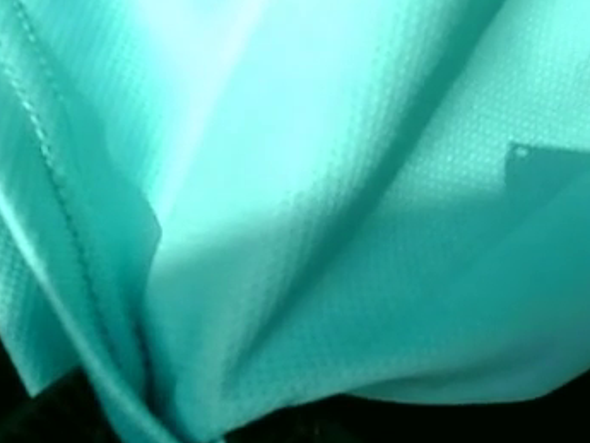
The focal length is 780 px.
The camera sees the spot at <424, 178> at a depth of 5.2 inches.
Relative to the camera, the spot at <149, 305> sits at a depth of 5.0 inches.
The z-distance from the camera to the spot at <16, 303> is 5.1 inches.
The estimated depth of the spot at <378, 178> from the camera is 4.9 inches.
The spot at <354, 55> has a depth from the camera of 4.7 inches.
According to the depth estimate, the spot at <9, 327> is 5.1 inches from the camera.
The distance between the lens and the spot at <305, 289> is 4.8 inches.
